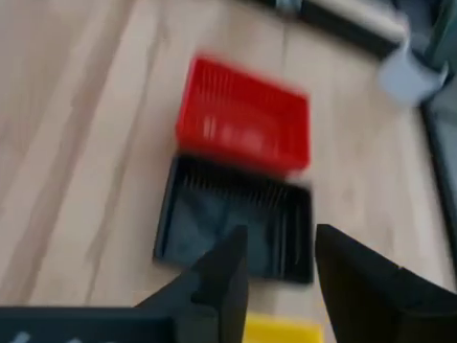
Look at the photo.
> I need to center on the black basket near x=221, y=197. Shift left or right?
Left.
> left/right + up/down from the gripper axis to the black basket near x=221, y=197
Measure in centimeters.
Left 4 cm and down 9 cm.
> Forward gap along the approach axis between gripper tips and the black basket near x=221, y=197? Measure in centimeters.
25 cm.
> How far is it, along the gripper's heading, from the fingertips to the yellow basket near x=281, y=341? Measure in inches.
6 in.
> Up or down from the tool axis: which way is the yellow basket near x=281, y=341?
Down.
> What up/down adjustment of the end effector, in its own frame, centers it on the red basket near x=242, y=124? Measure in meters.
Down 0.03 m.
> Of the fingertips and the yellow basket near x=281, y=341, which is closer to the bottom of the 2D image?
The yellow basket near x=281, y=341.
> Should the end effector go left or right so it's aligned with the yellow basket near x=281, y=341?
Right.
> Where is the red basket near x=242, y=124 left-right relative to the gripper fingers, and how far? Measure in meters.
Left 0.02 m.
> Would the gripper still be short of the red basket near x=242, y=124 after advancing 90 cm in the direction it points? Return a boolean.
False
